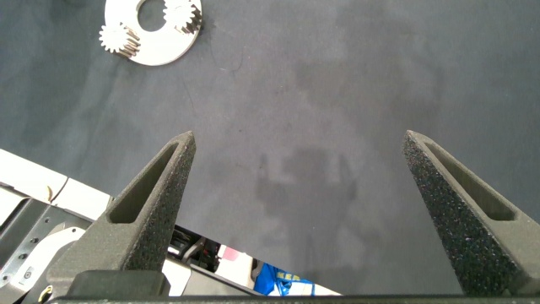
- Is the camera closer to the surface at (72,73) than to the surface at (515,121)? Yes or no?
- No
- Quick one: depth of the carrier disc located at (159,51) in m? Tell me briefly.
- 0.375 metres or so.
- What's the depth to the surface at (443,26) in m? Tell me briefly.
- Close to 0.342 metres.
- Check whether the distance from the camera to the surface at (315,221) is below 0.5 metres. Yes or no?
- Yes
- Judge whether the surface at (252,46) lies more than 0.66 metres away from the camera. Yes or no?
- No
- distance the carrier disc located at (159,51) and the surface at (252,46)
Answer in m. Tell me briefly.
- About 0.128 metres apart.
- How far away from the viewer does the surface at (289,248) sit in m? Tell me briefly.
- Estimated at 0.377 metres.
